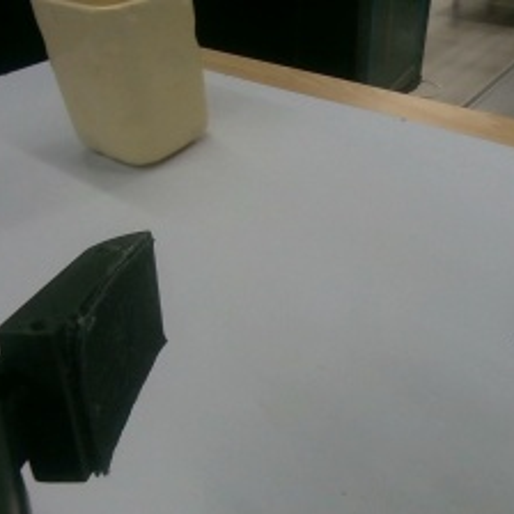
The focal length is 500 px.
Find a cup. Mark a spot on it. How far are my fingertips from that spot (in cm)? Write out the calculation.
Where the fingertips would meet: at (346, 304), depth ≈ 11.2 cm
Cup: at (122, 74), depth ≈ 32.1 cm
Ahead = object depth − fingertip depth = 32.1 − 11.2 = 20.9 cm
Right of the fingertips ≈ -12.7 cm
Down from the fingertips ≈ -13.6 cm
Distance = √(ahead² + right² + down²) = √(20.9² + (-12.7)² + (-13.6)²) = 28.0 cm
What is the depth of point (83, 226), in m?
0.319
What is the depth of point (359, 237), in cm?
30.6
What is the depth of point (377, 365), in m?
0.231
